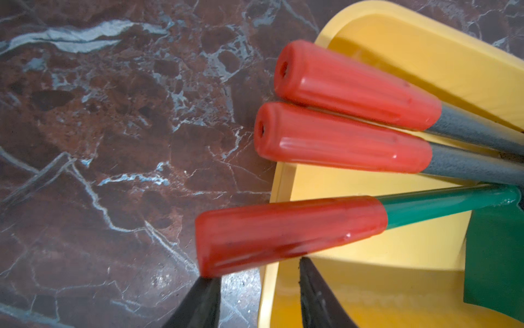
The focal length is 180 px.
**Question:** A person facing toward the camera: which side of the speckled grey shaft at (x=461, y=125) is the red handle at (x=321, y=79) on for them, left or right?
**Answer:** right

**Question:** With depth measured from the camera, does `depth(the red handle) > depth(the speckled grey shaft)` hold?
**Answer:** no

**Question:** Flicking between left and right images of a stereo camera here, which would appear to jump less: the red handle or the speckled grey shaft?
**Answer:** the speckled grey shaft

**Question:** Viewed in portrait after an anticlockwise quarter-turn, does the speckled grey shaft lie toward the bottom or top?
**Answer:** top

